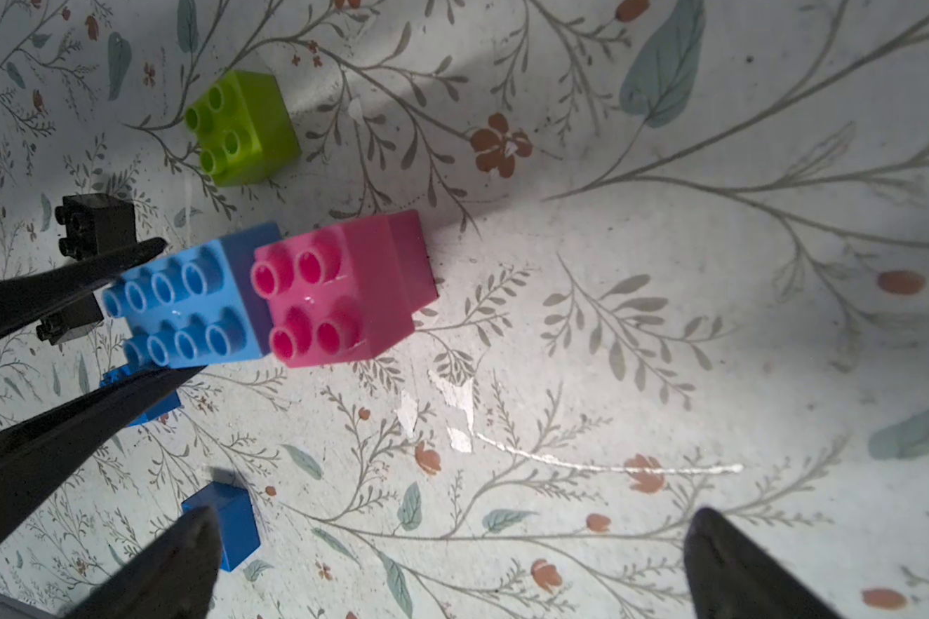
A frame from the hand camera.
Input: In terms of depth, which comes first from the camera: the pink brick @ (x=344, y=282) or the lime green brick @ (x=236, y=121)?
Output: the pink brick
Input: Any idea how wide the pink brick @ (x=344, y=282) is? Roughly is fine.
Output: ~0.03 metres
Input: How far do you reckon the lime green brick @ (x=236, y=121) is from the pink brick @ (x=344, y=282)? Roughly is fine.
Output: ~0.10 metres
